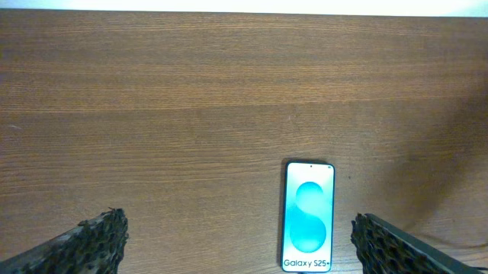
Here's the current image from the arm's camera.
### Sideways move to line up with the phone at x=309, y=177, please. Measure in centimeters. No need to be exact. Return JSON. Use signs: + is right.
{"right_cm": 10}

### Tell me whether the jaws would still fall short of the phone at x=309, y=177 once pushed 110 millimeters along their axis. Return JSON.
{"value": true}

